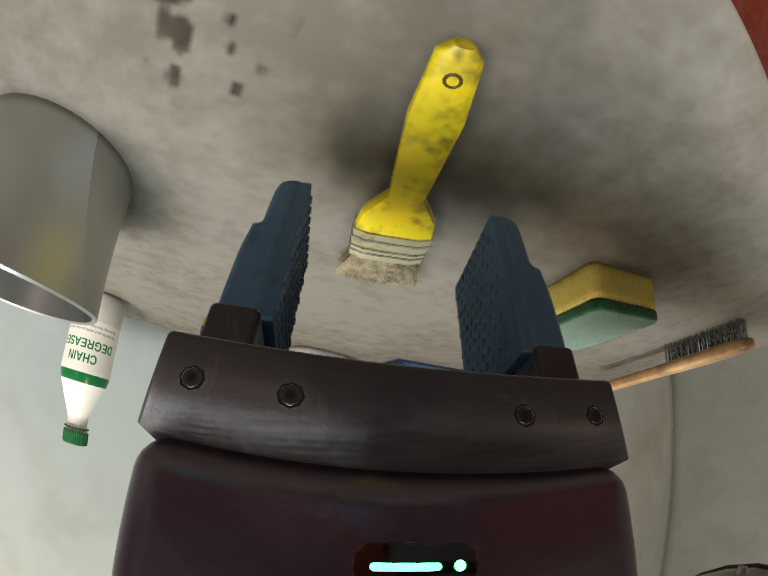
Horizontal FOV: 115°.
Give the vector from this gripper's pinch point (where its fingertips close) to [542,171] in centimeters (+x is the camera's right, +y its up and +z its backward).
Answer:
(6.3, 3.2, -1.4)

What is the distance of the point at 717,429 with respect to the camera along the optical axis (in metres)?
1.070

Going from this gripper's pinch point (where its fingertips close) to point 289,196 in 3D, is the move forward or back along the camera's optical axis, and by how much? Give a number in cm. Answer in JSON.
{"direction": "back", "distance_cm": 2.5}

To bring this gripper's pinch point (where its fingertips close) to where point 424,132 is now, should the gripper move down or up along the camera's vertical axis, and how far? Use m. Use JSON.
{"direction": "up", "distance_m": 0.037}

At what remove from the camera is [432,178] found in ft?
0.479

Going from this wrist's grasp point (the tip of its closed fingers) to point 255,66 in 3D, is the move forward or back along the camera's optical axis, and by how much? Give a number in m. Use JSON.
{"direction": "back", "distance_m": 0.024}

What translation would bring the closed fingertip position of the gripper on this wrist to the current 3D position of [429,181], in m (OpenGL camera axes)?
(0.015, 0.026, -0.017)

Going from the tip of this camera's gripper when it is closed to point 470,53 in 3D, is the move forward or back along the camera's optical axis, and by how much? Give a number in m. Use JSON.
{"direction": "back", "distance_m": 0.039}

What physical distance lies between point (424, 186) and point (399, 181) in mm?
10

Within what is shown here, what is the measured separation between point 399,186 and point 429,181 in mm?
13

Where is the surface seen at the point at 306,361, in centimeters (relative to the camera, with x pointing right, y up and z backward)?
(-1.4, -1.3, -6.6)

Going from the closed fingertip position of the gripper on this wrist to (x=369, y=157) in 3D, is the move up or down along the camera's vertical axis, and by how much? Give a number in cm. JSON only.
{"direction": "up", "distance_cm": 3.7}

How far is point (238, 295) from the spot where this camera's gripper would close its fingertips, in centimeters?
6.4

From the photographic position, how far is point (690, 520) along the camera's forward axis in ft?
3.349

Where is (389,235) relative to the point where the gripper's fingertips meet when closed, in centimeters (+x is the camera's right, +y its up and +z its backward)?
(0.0, 1.0, -5.7)

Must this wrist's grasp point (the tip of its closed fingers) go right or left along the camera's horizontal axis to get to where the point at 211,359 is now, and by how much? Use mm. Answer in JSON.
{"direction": "left", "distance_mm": 33}

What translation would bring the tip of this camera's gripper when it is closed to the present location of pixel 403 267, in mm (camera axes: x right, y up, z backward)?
(8, -4, -88)

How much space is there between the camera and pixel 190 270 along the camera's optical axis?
0.287 m

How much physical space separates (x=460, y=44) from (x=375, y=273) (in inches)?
6.06

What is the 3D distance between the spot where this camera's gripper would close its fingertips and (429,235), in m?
0.061
